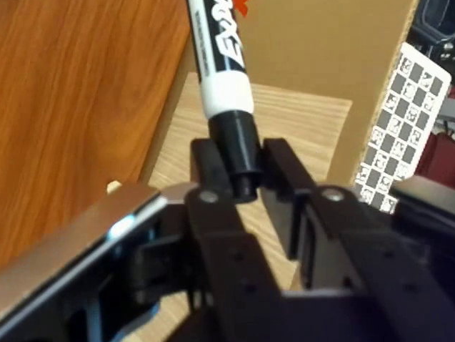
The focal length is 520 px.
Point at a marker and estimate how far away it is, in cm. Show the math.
Location: (227, 97)
Edges: (195, 55), (241, 48)
Size in pixels = √((241 − 195)² + (55 − 48)²) = 47 px
Real size ≈ 1.6 cm
Depth = focal length × real size / size in pixels = 520 × 1.6 / 47 = 17.7 cm
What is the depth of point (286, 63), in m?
0.307
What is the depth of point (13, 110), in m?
0.334
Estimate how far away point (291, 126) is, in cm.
29.1
